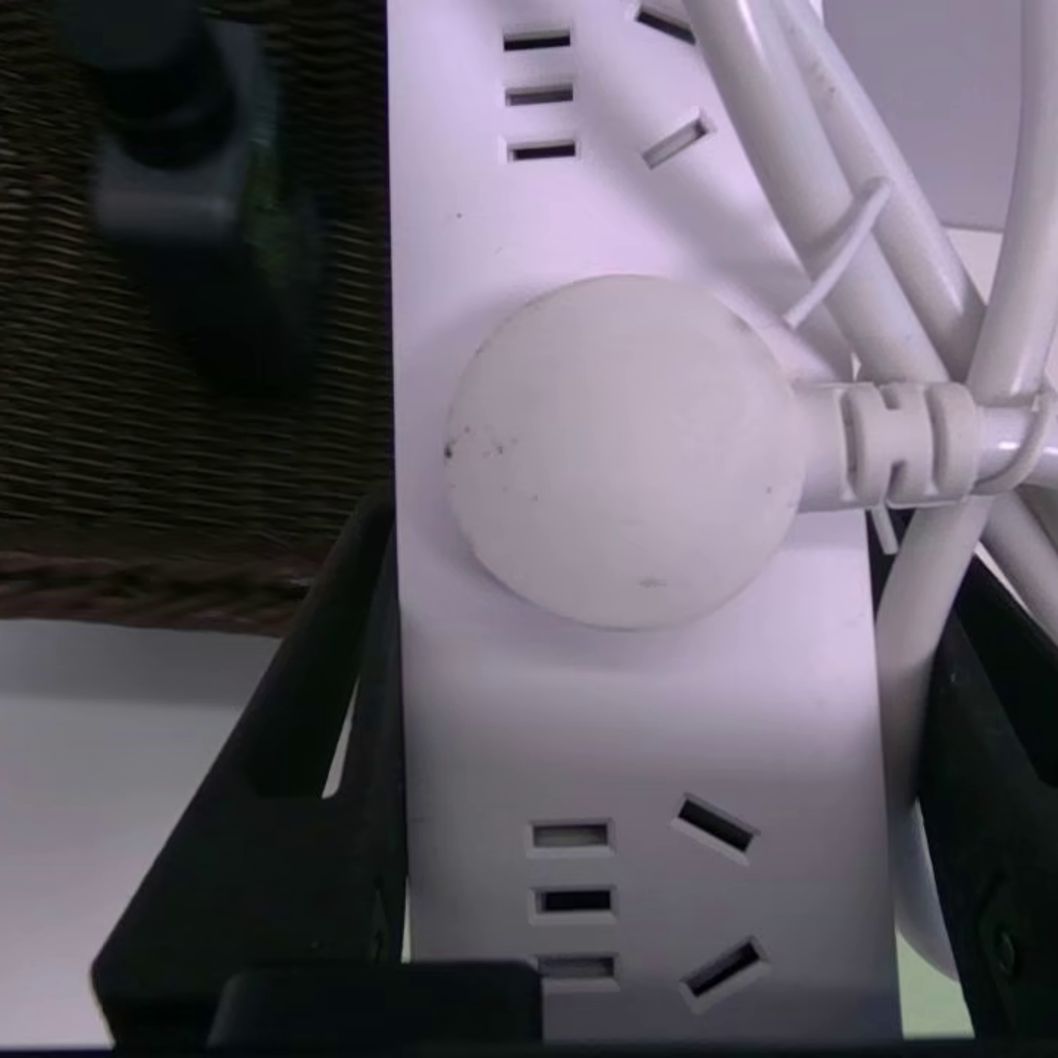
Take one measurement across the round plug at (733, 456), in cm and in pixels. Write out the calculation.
Physical size: about 2.7 cm
Endpoints: (677, 624), (770, 349)
Apparent size = sqrt((770 - 677)^2 + (624 - 349)^2) = 290 px
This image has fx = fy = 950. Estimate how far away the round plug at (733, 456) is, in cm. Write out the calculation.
Distance = focal length * physical size / apparent size = 950 * 2.7 / 290 = 8.8 cm
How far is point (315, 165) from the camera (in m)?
0.34
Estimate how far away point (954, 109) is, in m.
0.33
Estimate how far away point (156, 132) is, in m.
0.23
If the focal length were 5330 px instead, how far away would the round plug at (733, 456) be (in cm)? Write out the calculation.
Distance = focal length * physical size / apparent size = 5330 * 2.7 / 290 = 49.6 cm
